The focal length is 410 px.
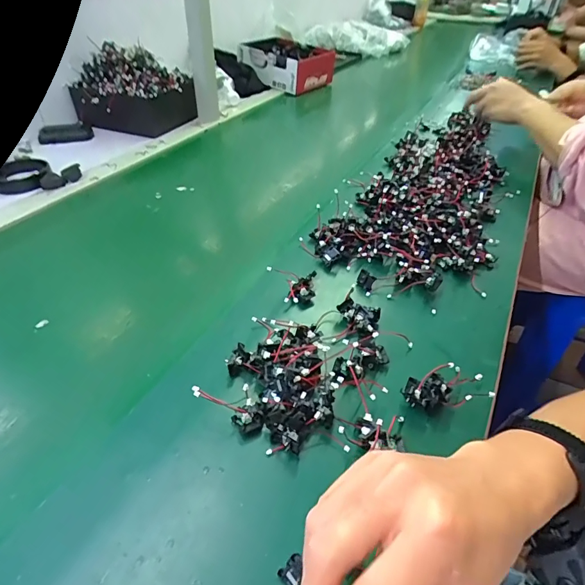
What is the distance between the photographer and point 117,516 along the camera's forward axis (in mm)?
311

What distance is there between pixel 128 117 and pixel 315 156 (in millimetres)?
708

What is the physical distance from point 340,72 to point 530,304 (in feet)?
5.123

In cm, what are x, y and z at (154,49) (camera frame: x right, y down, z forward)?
(-33.9, -59.9, 100.2)

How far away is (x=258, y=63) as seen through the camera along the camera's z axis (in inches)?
51.57

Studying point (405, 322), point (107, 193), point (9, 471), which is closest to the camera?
point (9, 471)

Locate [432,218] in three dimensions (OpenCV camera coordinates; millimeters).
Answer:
(197, -104, 572)

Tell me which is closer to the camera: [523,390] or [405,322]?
[405,322]

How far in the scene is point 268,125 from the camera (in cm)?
135.4

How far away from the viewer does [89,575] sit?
28.2 cm

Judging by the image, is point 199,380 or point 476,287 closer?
point 199,380

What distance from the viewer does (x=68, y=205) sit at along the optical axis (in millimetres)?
711

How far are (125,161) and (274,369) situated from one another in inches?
25.10

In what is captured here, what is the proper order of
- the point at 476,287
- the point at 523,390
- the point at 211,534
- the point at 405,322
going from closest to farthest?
1. the point at 211,534
2. the point at 405,322
3. the point at 476,287
4. the point at 523,390

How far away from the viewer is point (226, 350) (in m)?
0.434

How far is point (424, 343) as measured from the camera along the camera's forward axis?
1.482 ft

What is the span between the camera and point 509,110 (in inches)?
31.72

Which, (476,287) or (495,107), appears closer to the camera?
(476,287)

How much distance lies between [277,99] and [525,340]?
98.4 centimetres

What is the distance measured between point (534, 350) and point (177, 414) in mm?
863

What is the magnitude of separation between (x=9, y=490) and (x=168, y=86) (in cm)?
85.8

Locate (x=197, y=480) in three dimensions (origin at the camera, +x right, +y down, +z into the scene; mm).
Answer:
(-77, 154, 333)

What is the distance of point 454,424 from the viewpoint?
382 millimetres
